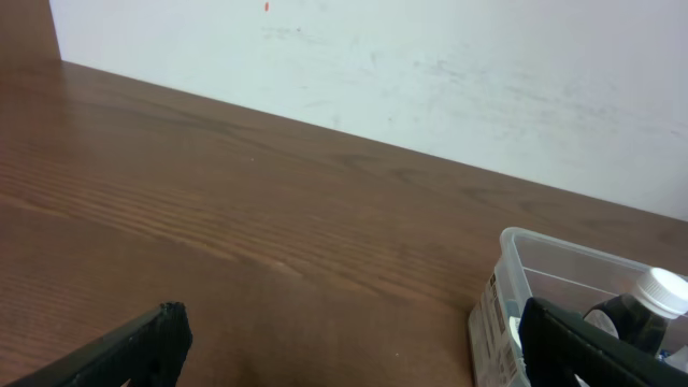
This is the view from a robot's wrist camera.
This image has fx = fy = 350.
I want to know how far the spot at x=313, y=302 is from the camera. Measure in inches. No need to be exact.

12 inches

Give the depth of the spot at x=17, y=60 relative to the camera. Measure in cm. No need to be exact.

56 centimeters

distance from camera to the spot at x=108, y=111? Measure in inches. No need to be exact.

20 inches

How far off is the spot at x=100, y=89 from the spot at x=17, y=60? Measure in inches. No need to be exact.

6 inches

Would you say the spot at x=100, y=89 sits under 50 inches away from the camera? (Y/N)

Y

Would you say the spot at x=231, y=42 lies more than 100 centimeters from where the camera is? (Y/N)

N

